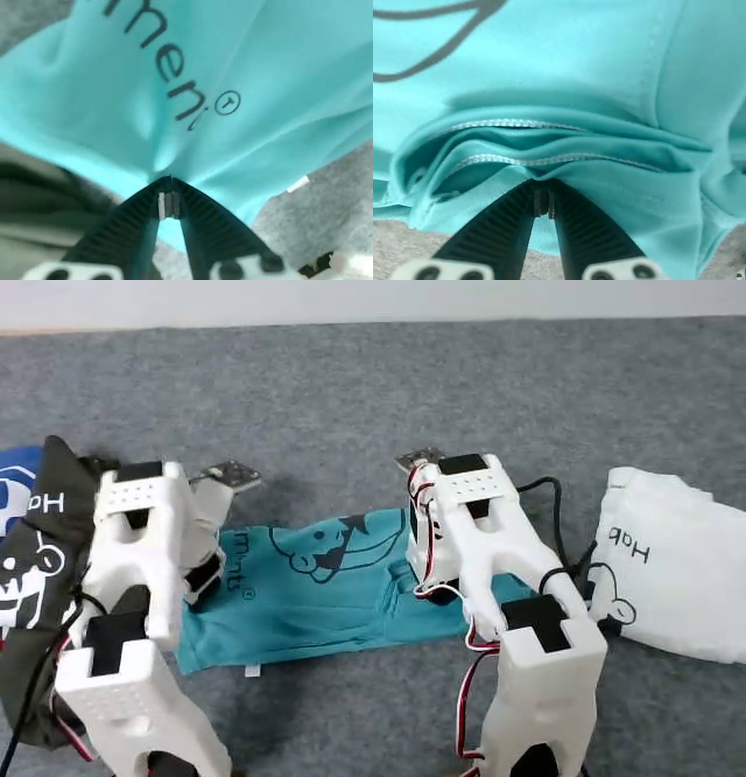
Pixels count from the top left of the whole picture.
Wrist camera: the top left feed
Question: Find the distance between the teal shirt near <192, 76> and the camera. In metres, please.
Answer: I'd say 0.106 metres.

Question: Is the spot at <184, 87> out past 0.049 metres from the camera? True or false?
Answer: True.

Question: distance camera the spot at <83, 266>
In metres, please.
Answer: Close to 0.074 metres.

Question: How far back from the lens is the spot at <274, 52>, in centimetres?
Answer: Approximately 10.9 centimetres.

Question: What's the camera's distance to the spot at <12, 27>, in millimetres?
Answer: I'd say 88 millimetres.

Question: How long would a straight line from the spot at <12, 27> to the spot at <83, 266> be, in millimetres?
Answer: Somewhere around 80 millimetres.

